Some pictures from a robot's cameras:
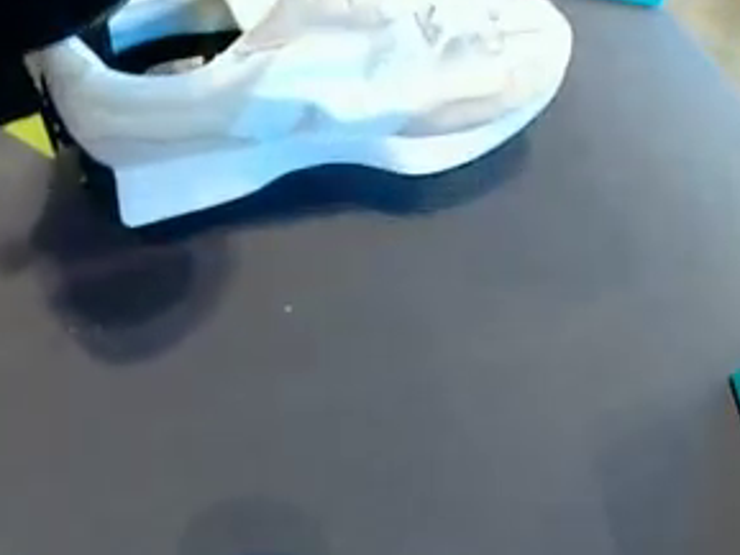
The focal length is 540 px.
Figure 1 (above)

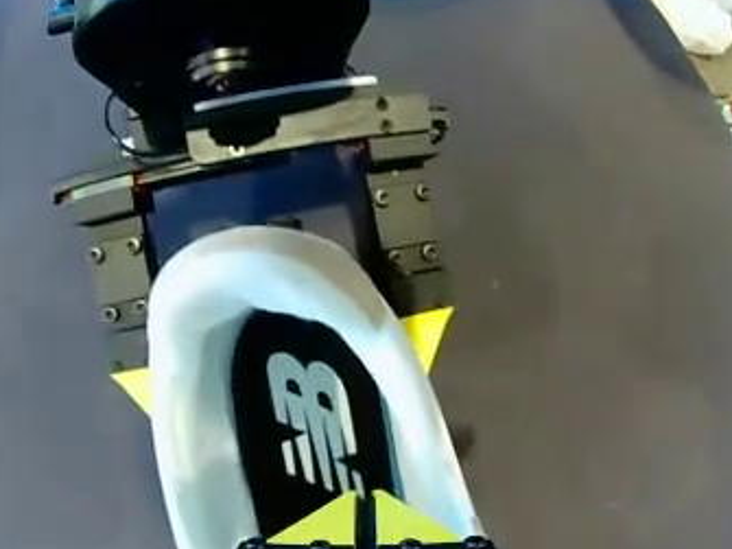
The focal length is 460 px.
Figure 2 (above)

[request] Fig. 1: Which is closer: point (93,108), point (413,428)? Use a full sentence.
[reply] Between point (413,428) and point (93,108), the nearer to the camera turns out to be point (93,108).
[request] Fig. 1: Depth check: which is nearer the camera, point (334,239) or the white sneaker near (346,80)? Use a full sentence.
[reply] Between point (334,239) and the white sneaker near (346,80), the lens is nearest to the white sneaker near (346,80).
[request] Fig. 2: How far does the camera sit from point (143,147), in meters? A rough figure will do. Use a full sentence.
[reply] The photo places point (143,147) at a depth of 0.14 metres.
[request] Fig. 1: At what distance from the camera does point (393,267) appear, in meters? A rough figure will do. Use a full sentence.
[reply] In camera coordinates, point (393,267) has a depth of 0.29 metres.
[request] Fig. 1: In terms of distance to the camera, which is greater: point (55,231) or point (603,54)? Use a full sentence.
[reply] Of the pair point (55,231) and point (603,54), the one farther out is point (603,54).
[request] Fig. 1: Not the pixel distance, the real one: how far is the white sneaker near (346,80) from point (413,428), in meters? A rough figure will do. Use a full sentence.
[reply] distance from the white sneaker near (346,80) to point (413,428) is roughly 0.17 metres
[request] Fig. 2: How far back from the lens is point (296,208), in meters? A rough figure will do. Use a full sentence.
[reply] The estimated depth of point (296,208) from the camera is 0.21 metres.
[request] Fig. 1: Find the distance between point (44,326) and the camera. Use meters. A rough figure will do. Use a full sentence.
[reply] The camera sees point (44,326) at a depth of 0.24 metres.
